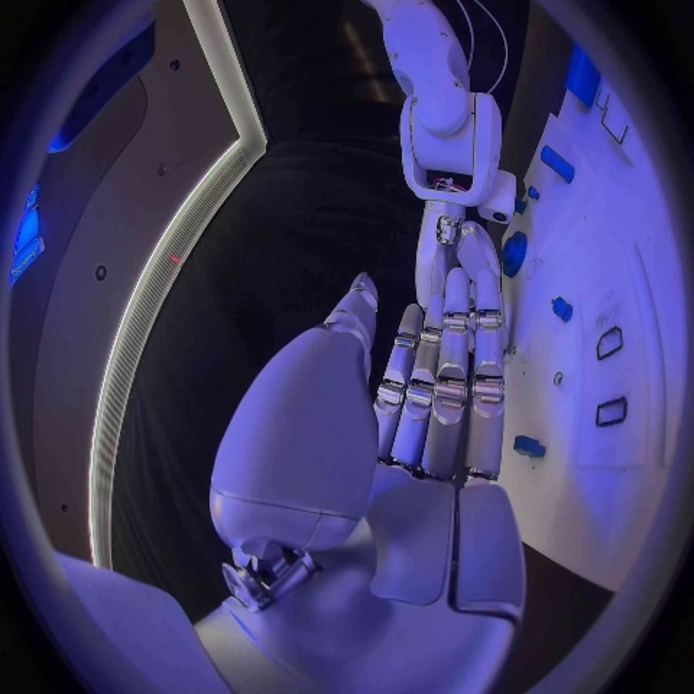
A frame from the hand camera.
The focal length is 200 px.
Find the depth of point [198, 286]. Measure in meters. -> 0.822 m
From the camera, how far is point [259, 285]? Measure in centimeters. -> 73.4 cm
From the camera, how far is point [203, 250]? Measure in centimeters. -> 90.2 cm
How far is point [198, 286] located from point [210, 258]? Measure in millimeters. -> 145 mm
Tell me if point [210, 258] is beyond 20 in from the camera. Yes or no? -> yes
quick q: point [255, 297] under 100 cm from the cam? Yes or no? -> yes
